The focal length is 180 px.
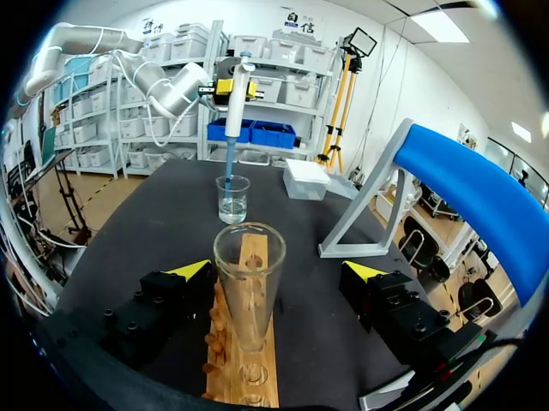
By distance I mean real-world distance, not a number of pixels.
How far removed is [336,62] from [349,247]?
1725mm

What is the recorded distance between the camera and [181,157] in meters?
1.788

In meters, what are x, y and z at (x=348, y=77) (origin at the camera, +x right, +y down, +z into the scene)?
(0.852, -1.485, 1.699)

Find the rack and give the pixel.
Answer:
(256, 364)

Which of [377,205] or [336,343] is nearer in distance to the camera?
[336,343]

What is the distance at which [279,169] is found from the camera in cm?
64.2

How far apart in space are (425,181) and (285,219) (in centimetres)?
29.4

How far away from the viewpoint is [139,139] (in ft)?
4.944

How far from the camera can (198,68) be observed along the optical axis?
0.367 metres

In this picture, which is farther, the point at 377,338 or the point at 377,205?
the point at 377,205

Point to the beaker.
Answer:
(232, 198)

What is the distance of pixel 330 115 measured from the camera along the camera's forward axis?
1.563 meters

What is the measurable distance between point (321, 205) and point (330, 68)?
1537 mm

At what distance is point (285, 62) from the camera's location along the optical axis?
1.273m

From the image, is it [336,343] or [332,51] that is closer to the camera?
[336,343]

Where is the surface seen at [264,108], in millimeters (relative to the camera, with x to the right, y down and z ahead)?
(-163, -1108, 1983)

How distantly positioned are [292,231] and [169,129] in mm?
1991

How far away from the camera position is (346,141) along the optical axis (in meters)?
2.256

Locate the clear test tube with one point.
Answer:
(250, 291)

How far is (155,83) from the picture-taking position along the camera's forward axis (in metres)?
0.348
